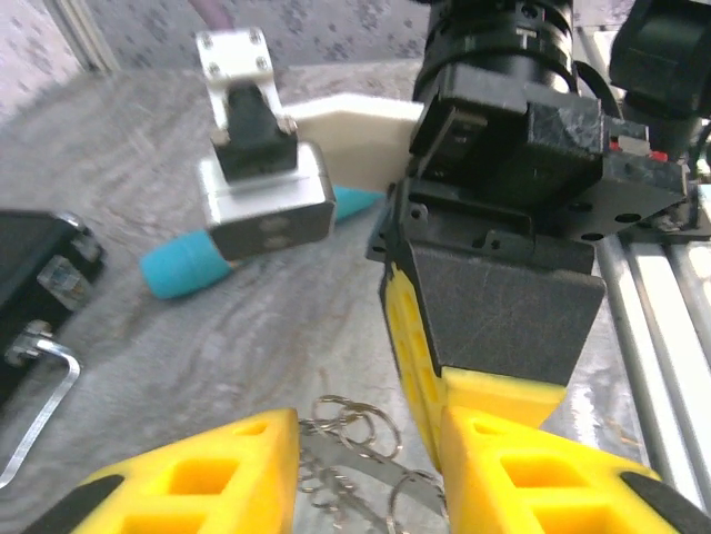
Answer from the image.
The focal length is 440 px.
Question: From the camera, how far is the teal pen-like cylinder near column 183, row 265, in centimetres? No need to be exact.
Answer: 33 cm

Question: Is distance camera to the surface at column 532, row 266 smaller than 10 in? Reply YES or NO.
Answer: YES

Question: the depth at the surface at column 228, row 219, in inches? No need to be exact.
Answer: 5 in

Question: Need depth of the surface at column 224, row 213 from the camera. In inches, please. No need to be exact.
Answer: 5 in

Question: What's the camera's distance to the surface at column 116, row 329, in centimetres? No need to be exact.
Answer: 35 cm

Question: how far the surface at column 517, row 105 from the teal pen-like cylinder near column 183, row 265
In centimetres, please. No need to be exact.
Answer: 29 cm

